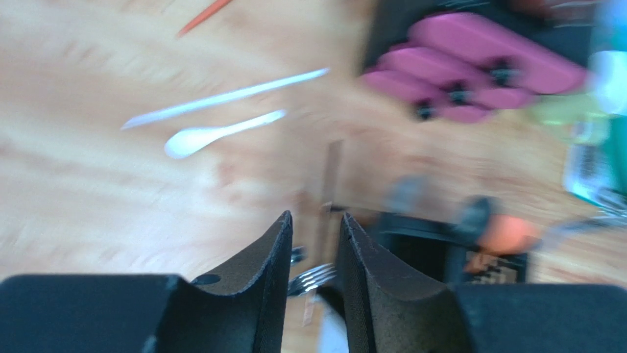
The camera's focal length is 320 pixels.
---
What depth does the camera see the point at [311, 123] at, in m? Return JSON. {"estimate_m": 0.400}
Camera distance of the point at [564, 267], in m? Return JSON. {"estimate_m": 0.512}
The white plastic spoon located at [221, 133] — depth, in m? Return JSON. {"estimate_m": 0.366}
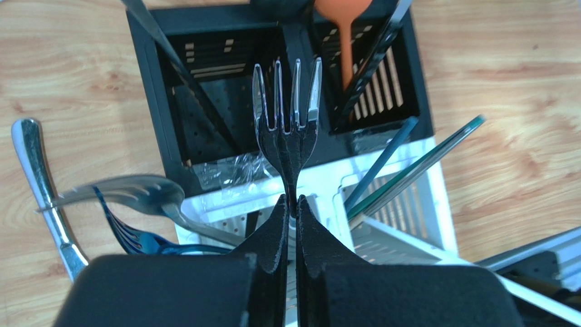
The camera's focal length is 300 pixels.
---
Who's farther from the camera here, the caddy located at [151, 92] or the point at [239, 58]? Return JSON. {"estimate": "point at [239, 58]"}
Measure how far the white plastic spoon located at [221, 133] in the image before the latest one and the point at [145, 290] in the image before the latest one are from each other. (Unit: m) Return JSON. {"estimate_m": 0.352}
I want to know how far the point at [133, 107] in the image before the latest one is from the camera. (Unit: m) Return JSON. {"estimate_m": 0.342}
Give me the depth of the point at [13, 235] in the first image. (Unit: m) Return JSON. {"estimate_m": 0.307}
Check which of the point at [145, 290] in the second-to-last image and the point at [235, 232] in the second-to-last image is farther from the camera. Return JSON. {"estimate": "point at [235, 232] in the second-to-last image"}
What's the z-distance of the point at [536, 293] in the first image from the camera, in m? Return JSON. {"estimate_m": 0.033}
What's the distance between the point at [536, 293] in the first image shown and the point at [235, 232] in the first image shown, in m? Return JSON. {"estimate_m": 0.358}
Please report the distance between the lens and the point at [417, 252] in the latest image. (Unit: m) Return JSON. {"estimate_m": 0.225}
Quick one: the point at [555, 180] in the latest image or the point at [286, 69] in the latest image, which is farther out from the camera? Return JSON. {"estimate": "point at [555, 180] in the latest image"}
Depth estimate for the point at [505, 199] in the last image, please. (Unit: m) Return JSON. {"estimate_m": 0.418}
